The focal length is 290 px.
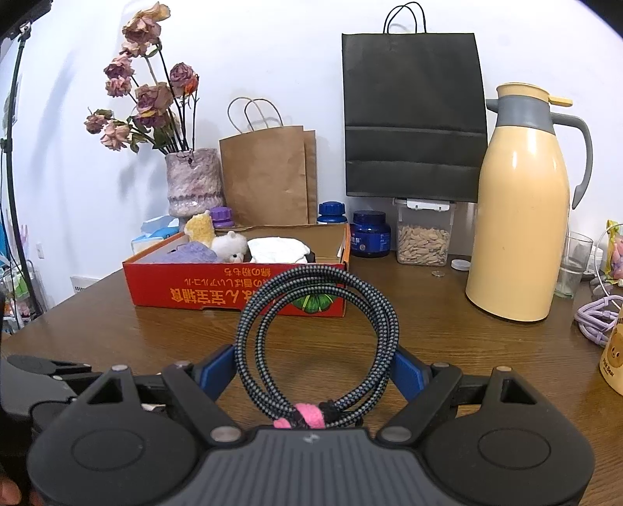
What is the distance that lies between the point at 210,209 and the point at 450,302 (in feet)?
1.62

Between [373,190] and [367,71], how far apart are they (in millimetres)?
222

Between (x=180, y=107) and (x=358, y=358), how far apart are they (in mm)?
556

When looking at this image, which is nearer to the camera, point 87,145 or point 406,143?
point 406,143

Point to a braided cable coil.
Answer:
(316, 338)

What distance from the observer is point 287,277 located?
152 millimetres

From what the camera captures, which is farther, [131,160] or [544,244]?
[131,160]

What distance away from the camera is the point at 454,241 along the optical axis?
0.57 m

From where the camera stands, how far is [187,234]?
0.52 meters

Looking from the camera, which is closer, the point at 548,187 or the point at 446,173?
the point at 548,187

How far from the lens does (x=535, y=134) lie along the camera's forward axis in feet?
0.77

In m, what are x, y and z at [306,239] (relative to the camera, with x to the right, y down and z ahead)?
(-0.011, -0.078, 0.539)

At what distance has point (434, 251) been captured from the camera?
1.615ft

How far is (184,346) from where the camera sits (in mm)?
294

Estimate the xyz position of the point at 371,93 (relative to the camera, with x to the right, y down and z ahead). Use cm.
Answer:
(10.2, -32.4, 41.3)

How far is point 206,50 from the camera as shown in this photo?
0.52 m

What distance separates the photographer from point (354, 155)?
458mm

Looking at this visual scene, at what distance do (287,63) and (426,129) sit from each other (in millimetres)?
350
